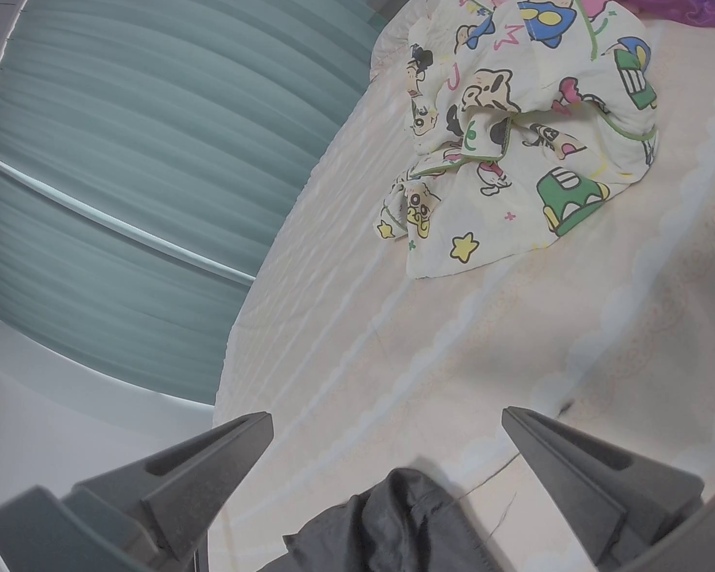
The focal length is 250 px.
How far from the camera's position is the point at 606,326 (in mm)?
89

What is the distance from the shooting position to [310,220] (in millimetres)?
694

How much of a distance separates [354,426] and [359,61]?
1.553m

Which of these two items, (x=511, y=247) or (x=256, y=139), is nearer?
(x=511, y=247)

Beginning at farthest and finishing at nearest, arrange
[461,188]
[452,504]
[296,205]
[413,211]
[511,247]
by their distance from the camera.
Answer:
1. [296,205]
2. [413,211]
3. [461,188]
4. [511,247]
5. [452,504]

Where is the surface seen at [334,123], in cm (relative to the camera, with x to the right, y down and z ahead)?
(-13.5, -87.0, 122.3)

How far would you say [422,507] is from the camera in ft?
0.381

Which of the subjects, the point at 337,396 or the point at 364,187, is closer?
the point at 337,396

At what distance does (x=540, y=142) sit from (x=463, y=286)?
0.368ft

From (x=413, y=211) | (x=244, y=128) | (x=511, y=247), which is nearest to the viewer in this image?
(x=511, y=247)

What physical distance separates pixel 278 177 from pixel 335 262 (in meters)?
1.141

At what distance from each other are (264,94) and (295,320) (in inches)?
48.58

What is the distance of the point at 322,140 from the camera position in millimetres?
1260

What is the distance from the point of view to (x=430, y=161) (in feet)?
0.702

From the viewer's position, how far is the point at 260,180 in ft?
4.250

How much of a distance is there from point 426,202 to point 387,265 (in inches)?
3.58

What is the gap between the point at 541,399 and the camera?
4.16 inches

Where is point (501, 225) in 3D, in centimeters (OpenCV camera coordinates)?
(9.8, -4.2, 15.4)

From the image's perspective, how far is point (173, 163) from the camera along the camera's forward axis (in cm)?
110.8

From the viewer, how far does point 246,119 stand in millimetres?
1104

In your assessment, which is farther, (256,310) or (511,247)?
(256,310)

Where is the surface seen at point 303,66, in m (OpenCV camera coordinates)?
(-0.293, -1.098, 1.021)

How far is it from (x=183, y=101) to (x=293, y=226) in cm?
97.6
